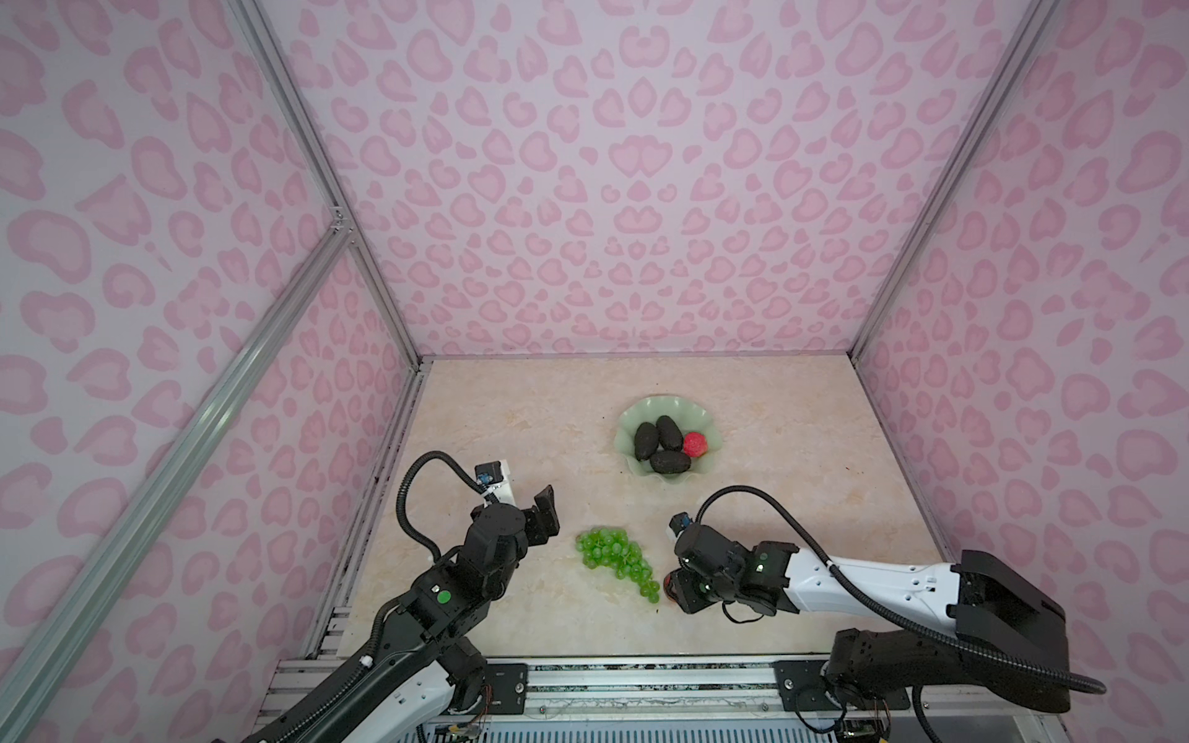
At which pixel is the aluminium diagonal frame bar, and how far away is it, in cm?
(145, 511), 52.9 cm
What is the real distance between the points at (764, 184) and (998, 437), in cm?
64.1
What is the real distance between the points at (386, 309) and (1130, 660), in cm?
145.4
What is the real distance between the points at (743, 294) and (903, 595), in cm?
79.5
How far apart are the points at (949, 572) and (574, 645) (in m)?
0.582
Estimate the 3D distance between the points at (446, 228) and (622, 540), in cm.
73.8
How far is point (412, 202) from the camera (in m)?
0.947
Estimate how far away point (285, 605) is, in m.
0.799
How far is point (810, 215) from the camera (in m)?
0.975
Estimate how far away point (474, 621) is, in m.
0.561
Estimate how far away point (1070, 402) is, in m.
0.706
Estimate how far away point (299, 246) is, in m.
0.839
